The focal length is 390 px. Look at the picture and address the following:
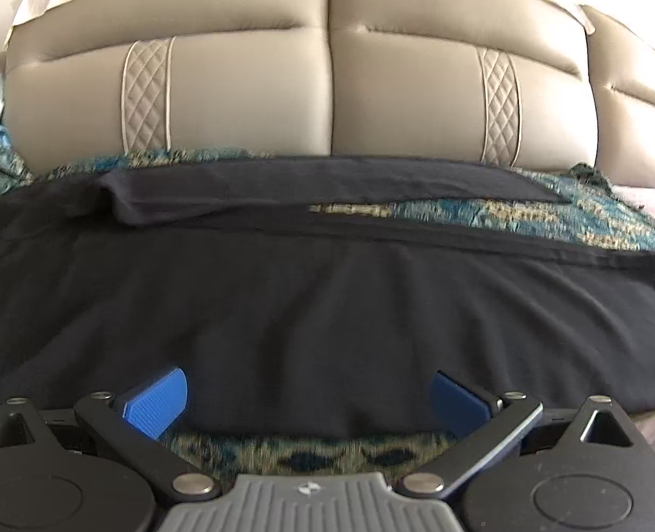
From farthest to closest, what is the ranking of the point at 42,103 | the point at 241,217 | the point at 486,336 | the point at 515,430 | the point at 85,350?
the point at 42,103 → the point at 241,217 → the point at 486,336 → the point at 85,350 → the point at 515,430

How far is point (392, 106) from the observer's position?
0.676 m

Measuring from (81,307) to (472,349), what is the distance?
303 millimetres

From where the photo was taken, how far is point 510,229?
0.406 meters

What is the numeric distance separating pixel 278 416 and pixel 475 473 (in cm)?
18.4

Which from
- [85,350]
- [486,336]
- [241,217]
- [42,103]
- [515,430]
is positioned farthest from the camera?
[42,103]

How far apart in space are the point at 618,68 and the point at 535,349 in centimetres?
95.3

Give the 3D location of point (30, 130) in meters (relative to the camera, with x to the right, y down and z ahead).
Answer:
(-0.572, -0.269, 0.580)

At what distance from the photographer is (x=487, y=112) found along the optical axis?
689 mm

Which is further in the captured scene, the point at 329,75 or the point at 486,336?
the point at 329,75

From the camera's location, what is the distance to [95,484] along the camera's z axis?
0.049 m

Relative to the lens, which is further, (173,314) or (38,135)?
(38,135)

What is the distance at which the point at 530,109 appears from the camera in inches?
27.58

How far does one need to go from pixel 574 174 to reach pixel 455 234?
56.0 centimetres

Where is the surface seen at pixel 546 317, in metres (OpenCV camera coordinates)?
(0.186, 0.042, 0.300)

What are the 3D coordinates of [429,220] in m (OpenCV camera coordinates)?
(0.108, -0.048, 0.407)

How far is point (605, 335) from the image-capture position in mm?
290

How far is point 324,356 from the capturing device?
26.2 cm

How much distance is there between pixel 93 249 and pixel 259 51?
48.3 cm

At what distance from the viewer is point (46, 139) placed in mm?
590

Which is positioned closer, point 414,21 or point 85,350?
point 85,350

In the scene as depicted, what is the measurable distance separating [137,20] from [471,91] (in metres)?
0.649

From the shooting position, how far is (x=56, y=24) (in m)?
0.545
